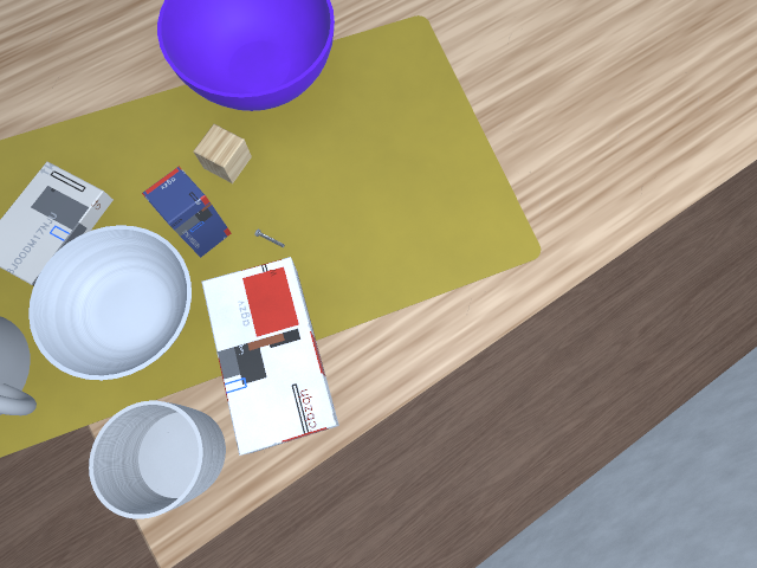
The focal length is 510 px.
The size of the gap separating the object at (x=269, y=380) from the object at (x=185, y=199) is 3.2 centimeters.
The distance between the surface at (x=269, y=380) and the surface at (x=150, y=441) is 10.0 centimeters.
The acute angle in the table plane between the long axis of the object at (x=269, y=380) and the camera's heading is 21°.
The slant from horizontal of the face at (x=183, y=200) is 1°.
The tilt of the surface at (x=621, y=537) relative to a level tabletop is 90°.
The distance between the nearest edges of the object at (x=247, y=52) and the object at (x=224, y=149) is 1.5 centimeters.
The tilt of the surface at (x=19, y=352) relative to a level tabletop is 90°.
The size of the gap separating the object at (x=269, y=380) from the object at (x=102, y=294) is 0.8 centimeters.
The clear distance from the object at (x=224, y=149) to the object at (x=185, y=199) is 2.6 centimeters.
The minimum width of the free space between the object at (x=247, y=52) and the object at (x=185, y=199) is 6.7 centimeters.
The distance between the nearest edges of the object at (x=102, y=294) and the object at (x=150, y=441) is 2.5 centimeters.
